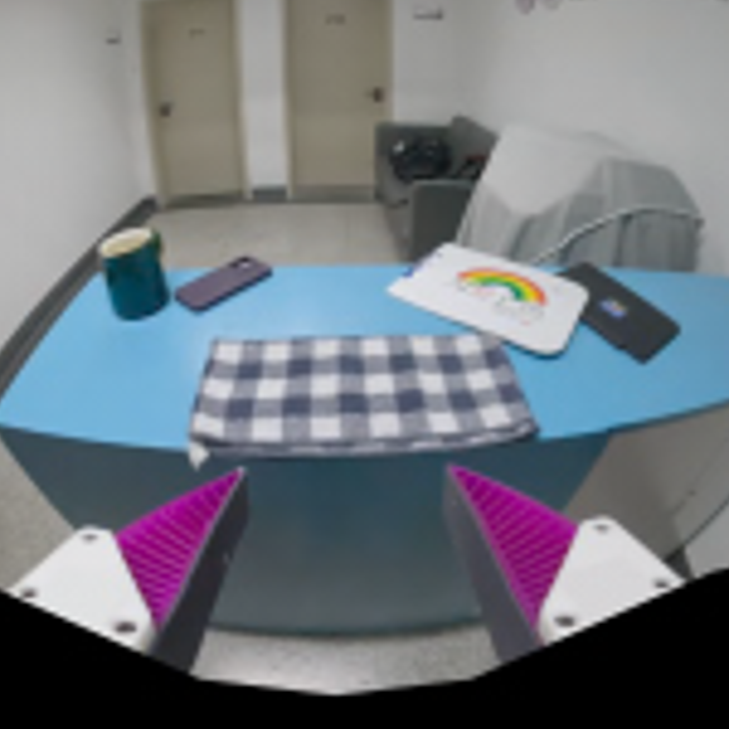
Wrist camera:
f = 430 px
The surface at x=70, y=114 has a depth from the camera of two hundred centimetres.
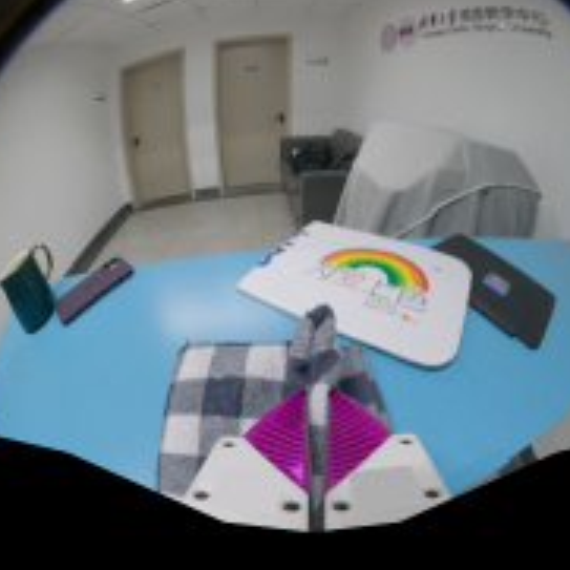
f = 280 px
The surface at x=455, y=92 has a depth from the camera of one hundred five centimetres.
